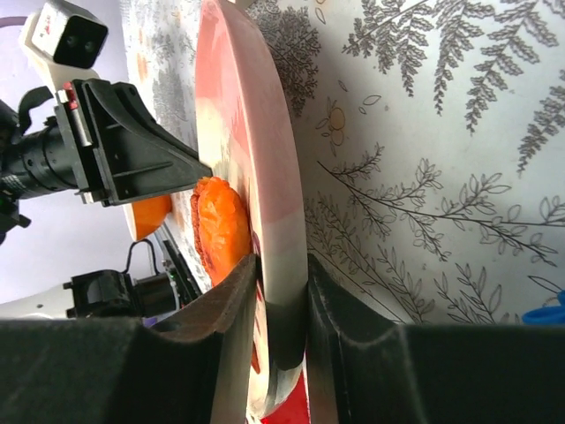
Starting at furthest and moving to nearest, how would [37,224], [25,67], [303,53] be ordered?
[37,224], [25,67], [303,53]

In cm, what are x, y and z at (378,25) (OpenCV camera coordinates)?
(3.4, -6.8, 12.3)

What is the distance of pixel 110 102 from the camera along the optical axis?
0.266 meters

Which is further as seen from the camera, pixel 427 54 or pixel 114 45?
pixel 114 45

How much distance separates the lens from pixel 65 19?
0.835 feet

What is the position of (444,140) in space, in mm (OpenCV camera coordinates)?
(51, -24, 110)

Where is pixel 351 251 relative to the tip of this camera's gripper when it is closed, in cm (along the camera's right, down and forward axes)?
(3.3, -0.3, 1.2)

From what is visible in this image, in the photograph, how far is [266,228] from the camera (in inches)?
4.06

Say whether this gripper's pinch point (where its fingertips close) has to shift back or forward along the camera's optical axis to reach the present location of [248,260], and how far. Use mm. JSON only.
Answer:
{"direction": "back", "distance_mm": 19}

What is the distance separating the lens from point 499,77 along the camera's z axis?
9.2cm

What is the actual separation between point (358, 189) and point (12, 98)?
2.192 ft

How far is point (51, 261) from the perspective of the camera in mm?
738

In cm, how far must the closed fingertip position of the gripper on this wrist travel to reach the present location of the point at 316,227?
4.2

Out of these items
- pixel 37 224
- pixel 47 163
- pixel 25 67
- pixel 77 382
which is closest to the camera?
pixel 77 382

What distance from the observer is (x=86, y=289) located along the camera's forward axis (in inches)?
18.49

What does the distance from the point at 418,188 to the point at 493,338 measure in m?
0.096

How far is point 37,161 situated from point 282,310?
283mm

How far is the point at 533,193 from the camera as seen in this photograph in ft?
0.297

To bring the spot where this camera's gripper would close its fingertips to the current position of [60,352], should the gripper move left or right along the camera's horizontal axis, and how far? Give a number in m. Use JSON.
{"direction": "left", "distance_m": 0.019}

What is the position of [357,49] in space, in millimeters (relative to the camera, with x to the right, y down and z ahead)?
(29, -65, 134)

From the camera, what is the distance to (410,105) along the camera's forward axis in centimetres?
11.8

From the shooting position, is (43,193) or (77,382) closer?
(77,382)

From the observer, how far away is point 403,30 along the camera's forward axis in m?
0.115

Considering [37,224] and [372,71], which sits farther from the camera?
[37,224]

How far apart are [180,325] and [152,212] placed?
41.7cm

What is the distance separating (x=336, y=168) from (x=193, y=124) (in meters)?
0.214
